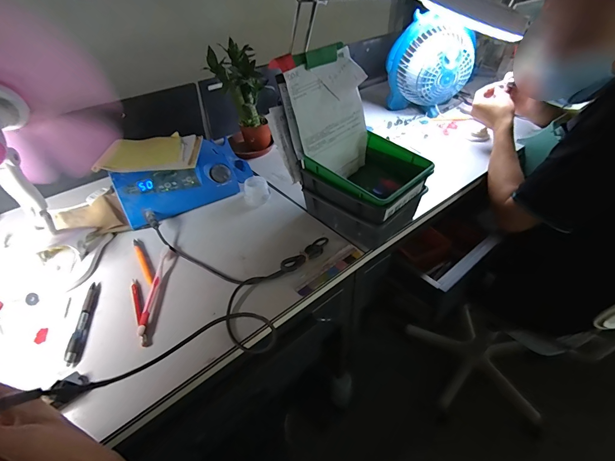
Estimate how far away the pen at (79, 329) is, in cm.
46.0
